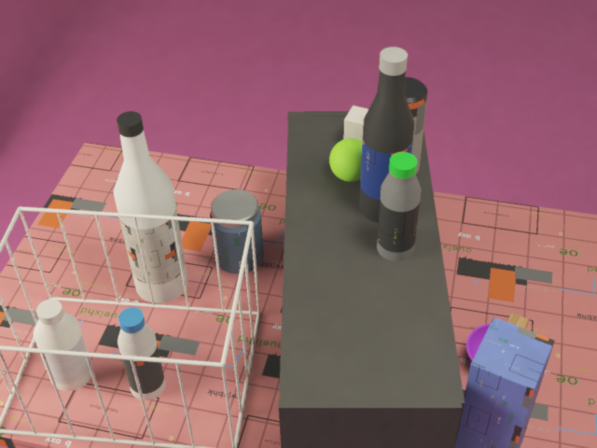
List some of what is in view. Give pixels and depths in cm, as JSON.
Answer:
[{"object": "jar", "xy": [236, 233], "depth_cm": 117.7}]

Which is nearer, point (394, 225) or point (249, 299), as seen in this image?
point (394, 225)

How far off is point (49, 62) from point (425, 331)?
2515mm

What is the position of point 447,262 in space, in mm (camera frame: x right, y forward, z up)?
(220, 1252, -57)

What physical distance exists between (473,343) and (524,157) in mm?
1678

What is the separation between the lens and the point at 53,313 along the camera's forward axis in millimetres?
1024

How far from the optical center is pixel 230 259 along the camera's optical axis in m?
1.216

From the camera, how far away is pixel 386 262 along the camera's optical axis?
102.2cm

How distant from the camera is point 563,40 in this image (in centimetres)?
315.3

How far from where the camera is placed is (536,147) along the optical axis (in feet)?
8.922

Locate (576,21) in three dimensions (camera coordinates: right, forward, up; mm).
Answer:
(1063, 3242, 773)

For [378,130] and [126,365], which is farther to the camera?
[126,365]

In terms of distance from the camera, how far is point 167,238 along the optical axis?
112.9cm

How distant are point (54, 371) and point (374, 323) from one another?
41.9cm

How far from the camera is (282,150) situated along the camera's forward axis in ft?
8.964

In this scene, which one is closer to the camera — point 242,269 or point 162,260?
point 242,269

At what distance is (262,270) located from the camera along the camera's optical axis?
49.14 inches

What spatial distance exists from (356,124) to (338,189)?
0.095 metres
